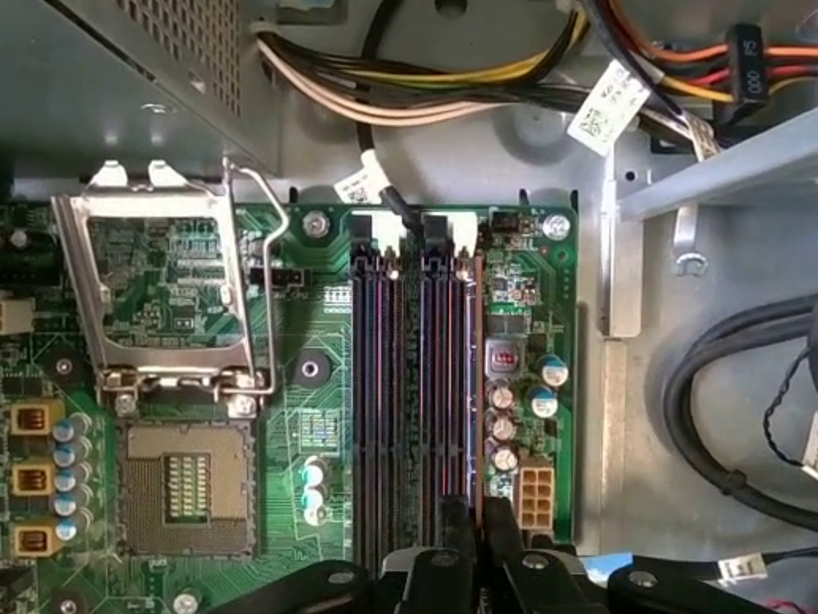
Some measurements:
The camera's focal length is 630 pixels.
Is it true or false that the open processor socket at (187, 481) lies on the side of the ram at (475, 386) opposite the right? Answer: true
If a person has spotted the ram at (475, 386), is looking rightward in the picture the right advice for finding the open processor socket at (187, 481)? Answer: no
